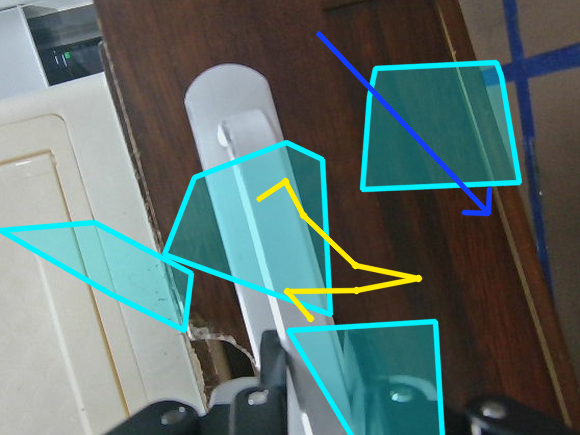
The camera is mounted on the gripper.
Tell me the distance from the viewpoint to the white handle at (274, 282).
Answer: about 13.4 centimeters
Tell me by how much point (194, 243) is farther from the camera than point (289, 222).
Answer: about 2.9 centimeters
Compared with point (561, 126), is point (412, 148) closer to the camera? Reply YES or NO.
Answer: NO
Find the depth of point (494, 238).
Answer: about 28.2 centimeters
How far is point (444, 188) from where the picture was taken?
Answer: about 28.0 centimeters
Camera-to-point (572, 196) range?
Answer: about 24.6 centimeters
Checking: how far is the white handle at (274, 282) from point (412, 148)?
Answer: about 17.3 centimeters
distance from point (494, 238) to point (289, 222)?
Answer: about 18.7 centimeters
